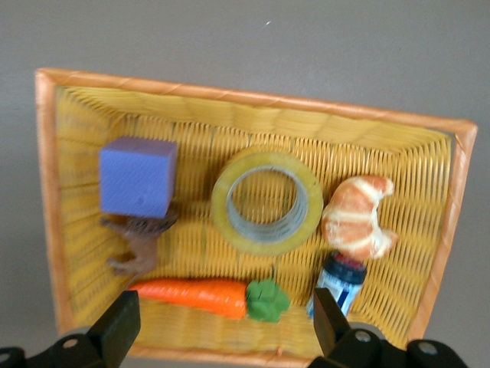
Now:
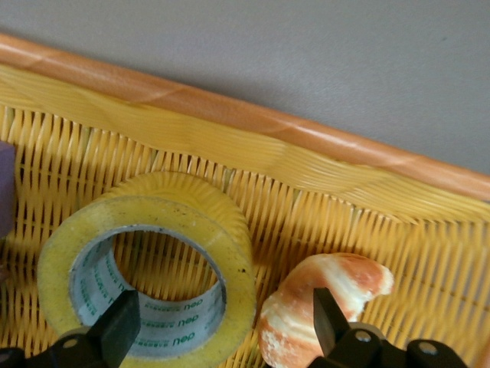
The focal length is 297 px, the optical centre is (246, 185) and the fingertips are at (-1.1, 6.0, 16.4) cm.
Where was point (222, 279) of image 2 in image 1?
[304, 191]
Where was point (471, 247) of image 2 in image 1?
[431, 158]
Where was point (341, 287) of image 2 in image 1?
[365, 190]
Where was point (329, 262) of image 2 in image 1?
[356, 179]
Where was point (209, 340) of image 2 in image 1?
[300, 227]
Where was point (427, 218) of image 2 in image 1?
[406, 148]
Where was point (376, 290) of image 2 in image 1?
[384, 190]
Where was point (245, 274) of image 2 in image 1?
[315, 186]
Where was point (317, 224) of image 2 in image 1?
[345, 163]
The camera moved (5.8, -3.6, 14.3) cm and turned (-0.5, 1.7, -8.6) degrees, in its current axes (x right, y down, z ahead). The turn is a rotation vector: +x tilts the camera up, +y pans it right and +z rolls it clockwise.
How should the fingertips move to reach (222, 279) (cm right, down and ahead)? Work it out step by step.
Same point in image 1: (304, 191)
Lens distortion: small
With the camera's turn undone = (304, 191) rotated by (0.5, -1.7, 8.6) degrees = (294, 196)
Disparity in y = 196 - 279 = -83 px
Pixels from centre = 196 - 185 = 11 px
Depth = (focal length * move down - pixels from centre * move ahead) / disparity = (297 * (-3.6) - 11 * 14.3) / (-83) = (-1069.2 - 157.3) / (-83) = -1226.5 / (-83) = 14.8 cm
Right of the camera = (x - centre x) * depth / focal length = (222 - 246) * 14.8 / 297 = -1.2 cm
Down from the camera = (y - centre y) * depth / focal length = (279 - 185) * 14.8 / 297 = 4.7 cm
From the fingertips = (right, down, depth) - fingertips = (-1.2, 4.7, 14.8) - (-1.1, 6.0, 16.4) = (-0.1, -1.3, -1.6) cm
Would the fingertips close on that exact spot? maybe
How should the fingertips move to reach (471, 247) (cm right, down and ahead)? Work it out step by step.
Same point in image 1: (431, 158)
Lens distortion: small
With the camera's turn undone = (431, 158) rotated by (0.5, -1.7, 8.6) degrees = (421, 183)
Disparity in y = 183 - 247 = -64 px
Pixels from centre = 183 - 185 = -2 px
Depth = (focal length * move down - pixels from centre * move ahead) / disparity = (297 * (-3.6) - (-2) * 14.3) / (-64) = (-1069.2 - (-28.6)) / (-64) = -1040.6 / (-64) = 16.3 cm
Right of the camera = (x - centre x) * depth / focal length = (471 - 246) * 16.3 / 297 = 12.3 cm
Down from the camera = (y - centre y) * depth / focal length = (247 - 185) * 16.3 / 297 = 3.4 cm
From the fingertips = (right, down, depth) - fingertips = (12.3, 3.4, 16.3) - (-1.1, 6.0, 16.4) = (13.4, -2.6, -0.1) cm
Would the fingertips close on that exact spot? no
